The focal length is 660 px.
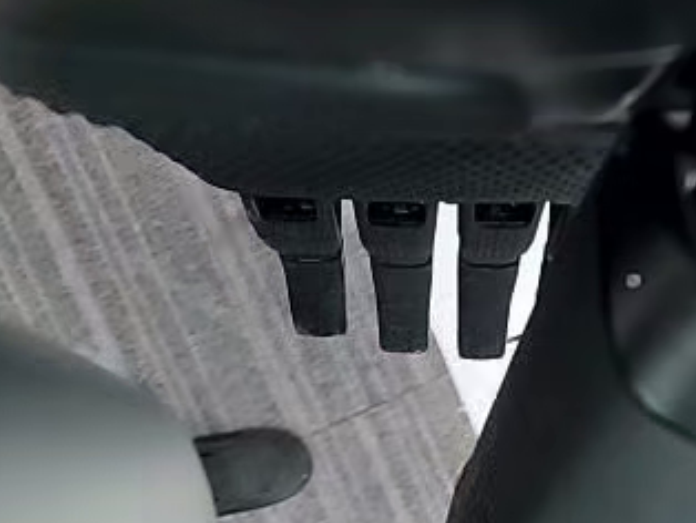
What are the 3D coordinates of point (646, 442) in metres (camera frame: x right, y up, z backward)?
(0.021, -0.012, -0.042)

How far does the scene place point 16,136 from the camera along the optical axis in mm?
610

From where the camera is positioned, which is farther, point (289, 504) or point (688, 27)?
point (289, 504)

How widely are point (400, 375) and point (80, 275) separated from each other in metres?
0.28

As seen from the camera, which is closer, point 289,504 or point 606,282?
point 606,282

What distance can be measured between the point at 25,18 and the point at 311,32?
21mm

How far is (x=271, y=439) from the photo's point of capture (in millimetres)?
577

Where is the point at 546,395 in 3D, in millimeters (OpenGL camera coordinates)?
(15, -10, -49)

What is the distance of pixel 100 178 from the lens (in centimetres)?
61.3

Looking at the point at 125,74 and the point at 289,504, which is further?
the point at 289,504

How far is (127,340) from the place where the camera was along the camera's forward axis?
1.901 ft

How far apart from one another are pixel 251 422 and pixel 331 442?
72mm

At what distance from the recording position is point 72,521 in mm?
142

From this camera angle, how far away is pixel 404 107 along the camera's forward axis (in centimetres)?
5.5

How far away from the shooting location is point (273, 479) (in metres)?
0.57

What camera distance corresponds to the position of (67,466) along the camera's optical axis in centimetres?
15.4

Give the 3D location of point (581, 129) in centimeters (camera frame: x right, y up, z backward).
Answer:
(1.9, 1.1, -5.5)

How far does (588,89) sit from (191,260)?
0.58 meters

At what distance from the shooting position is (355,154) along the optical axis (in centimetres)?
7.5

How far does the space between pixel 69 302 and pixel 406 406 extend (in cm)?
29.4

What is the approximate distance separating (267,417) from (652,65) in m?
0.56
